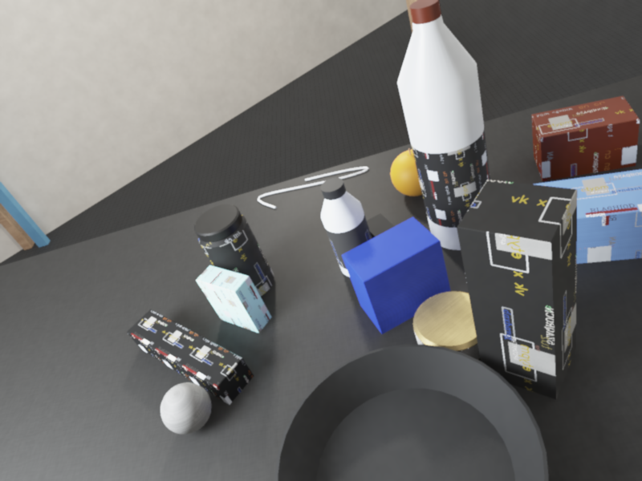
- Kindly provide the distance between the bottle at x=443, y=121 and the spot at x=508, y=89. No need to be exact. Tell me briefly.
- Somewhere around 2353 mm.
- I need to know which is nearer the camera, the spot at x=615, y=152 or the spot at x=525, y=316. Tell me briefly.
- Going with the spot at x=525, y=316.
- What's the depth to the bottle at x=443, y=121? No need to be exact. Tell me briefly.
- I'd say 568 mm.
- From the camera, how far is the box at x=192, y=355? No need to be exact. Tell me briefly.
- Looks like 638 mm.
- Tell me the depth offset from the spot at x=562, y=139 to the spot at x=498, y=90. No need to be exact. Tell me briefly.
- Around 1995 mm, I think.
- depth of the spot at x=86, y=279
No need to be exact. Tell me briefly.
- That's 916 mm.
